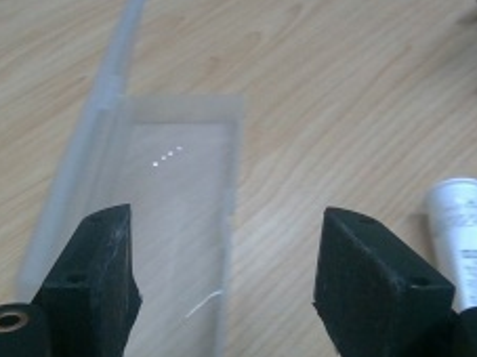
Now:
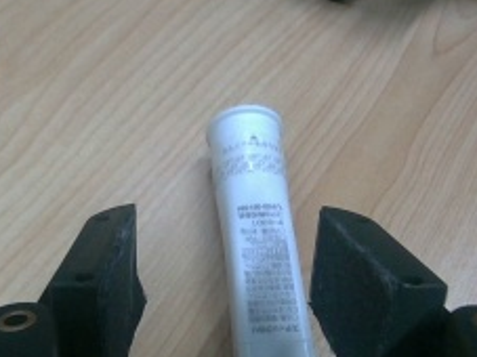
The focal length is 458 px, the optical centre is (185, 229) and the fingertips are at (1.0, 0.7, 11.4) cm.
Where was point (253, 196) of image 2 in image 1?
[473, 243]
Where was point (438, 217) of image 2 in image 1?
out of view
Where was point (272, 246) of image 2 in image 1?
out of view
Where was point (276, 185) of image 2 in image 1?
out of view
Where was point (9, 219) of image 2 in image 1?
[268, 242]
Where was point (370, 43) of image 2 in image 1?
out of view
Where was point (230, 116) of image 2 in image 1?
[450, 184]
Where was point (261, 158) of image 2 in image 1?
out of view
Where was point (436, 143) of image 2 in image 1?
out of view
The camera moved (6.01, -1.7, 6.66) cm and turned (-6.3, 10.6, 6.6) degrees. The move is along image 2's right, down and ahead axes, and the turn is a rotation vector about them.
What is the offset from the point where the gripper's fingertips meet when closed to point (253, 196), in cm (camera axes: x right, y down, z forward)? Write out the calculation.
Same point in image 1: (473, 243)
Lens distortion: small
Without the rotation = (473, 243) rotated by (6.3, -10.6, -6.6) degrees = (364, 168)
Parallax in x = 364 - 253 = 111 px
Pixels from centre = 364 - 185 = 179 px
Depth = (focal length * move right - pixels from centre * move ahead) / parallax = (458 * 6.01 - 179 * 6.66) / 111 = (2752.58 - 1192.14) / 111 = 1560.44 / 111 = 14.1 cm
Right of the camera = (x - centre x) * depth / focal length = (253 - 185) * 14.1 / 458 = 2.1 cm
Down from the camera = (y - centre y) * depth / focal length = (196 - 229) * 14.1 / 458 = -1.0 cm
Offset = (right, down, depth) - fingertips = (2.1, -1.0, 14.1) - (1.0, 0.7, 11.4) = (1.1, -1.7, 2.7) cm
Would the fingertips close on that exact spot? no
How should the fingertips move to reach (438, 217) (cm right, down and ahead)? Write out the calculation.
Same point in image 1: out of view, so can't triangulate
Estimated depth: about 15.6 cm
Right of the camera = (x - centre x) * depth / focal length = (438 - 185) * 15.6 / 458 = 8.6 cm
Down from the camera = (y - centre y) * depth / focal length = (217 - 229) * 15.6 / 458 = -0.4 cm
Offset = (right, down, depth) - fingertips = (8.6, -0.4, 15.6) - (1.0, 0.7, 11.4) = (7.6, -1.1, 4.2) cm
Would the fingertips close on that exact spot? no
